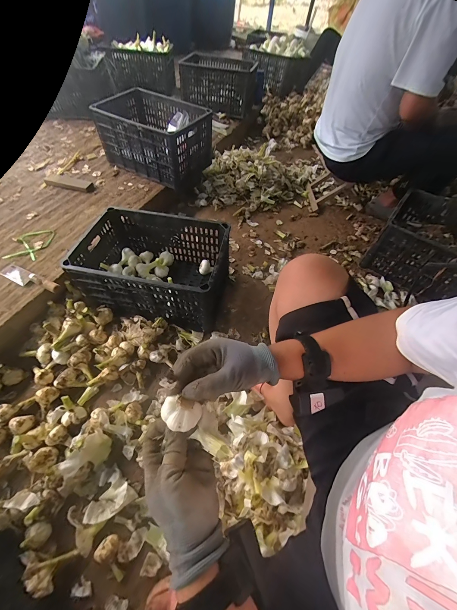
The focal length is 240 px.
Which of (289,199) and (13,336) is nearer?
(13,336)

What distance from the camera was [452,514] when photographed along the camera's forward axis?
149mm

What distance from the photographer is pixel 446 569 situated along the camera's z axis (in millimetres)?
142

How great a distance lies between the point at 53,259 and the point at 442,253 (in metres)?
1.359

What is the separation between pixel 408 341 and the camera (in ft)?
0.982

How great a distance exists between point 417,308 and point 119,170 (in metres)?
1.349

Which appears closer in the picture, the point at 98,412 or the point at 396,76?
the point at 98,412

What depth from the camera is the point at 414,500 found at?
0.547 feet

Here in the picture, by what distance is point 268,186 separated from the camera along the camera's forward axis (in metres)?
1.295

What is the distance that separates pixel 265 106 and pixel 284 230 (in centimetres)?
129.2

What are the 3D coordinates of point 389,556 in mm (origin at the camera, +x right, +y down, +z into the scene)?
(107, 168, 163)

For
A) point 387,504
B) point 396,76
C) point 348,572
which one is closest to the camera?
point 387,504

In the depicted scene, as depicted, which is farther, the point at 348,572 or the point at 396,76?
the point at 396,76

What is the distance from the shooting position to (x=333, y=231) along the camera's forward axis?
1181 millimetres

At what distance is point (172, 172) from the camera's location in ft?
3.569

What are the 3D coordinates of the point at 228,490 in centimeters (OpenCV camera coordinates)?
(0.1, 43.3, 57.1)

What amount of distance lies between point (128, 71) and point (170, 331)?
6.517 feet

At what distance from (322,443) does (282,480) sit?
0.193 meters

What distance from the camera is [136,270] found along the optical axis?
2.968 feet

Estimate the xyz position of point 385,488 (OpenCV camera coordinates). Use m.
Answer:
(0.122, 0.143, 0.189)

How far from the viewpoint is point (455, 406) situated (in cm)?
17.1

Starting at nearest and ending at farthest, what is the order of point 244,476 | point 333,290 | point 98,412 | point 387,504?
point 387,504, point 333,290, point 244,476, point 98,412

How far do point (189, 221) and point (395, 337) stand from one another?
691 millimetres
